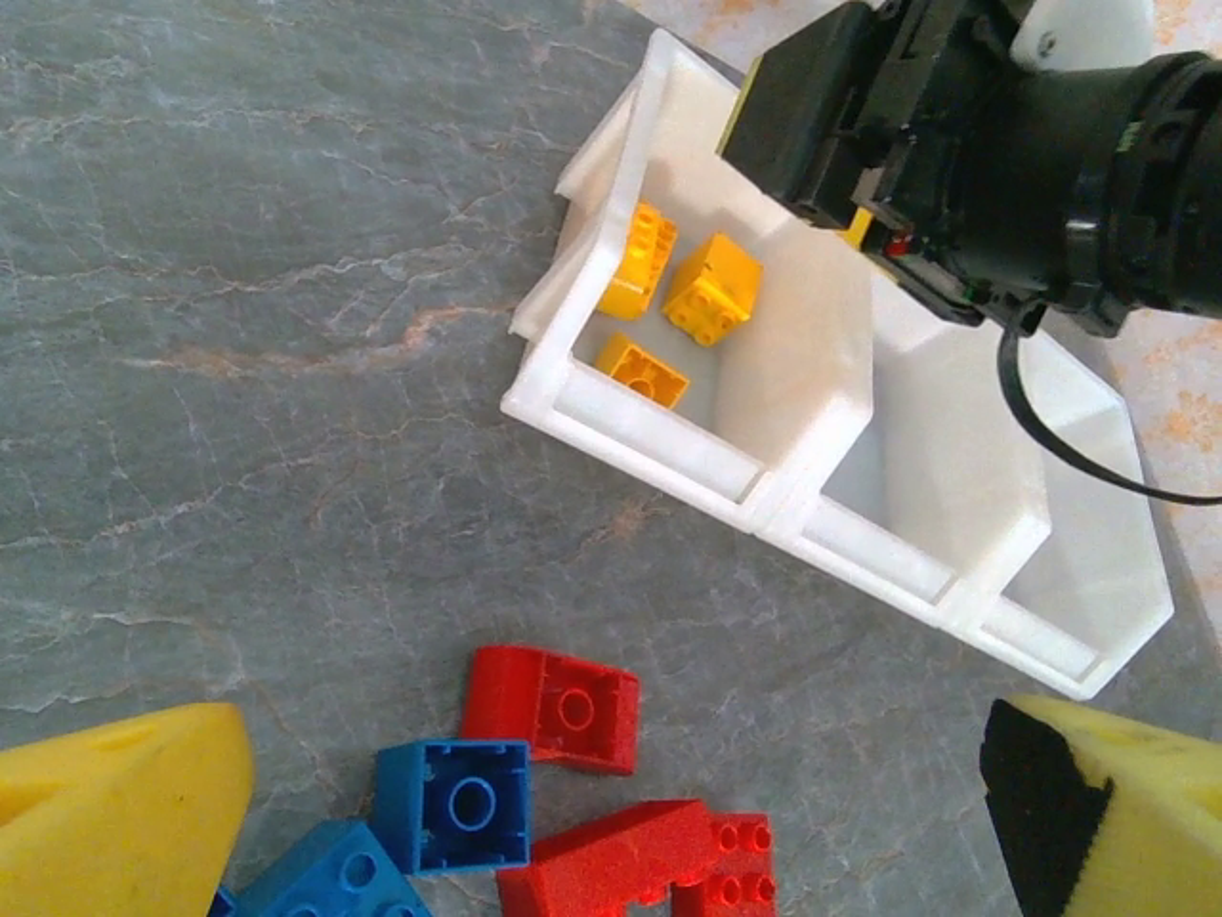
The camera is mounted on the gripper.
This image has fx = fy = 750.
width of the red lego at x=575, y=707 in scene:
1.3 inches
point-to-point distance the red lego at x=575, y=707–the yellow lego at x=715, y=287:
7.8 inches
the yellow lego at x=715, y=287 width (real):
1.7 inches
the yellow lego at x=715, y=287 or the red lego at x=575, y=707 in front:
The red lego
